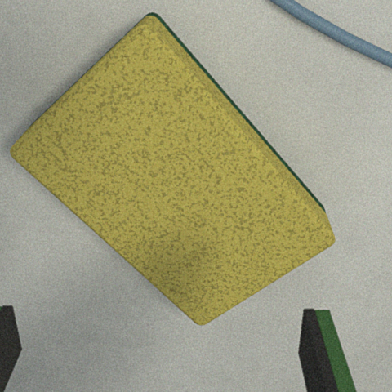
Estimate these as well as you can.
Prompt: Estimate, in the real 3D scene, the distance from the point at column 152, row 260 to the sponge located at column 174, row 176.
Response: The distance is about 1.5 inches.

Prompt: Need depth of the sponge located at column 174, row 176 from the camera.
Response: It's roughly 7.4 inches from the lens.

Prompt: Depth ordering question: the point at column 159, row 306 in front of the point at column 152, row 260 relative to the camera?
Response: no

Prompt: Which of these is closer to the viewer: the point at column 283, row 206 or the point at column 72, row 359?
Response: That would be the point at column 283, row 206.

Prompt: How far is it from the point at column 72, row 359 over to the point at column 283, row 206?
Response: Looks like 5.9 inches.

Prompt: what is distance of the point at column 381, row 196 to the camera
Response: I'd say 8.6 inches.

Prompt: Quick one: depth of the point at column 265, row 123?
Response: Roughly 8.1 inches.

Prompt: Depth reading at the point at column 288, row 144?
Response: Approximately 8.2 inches.

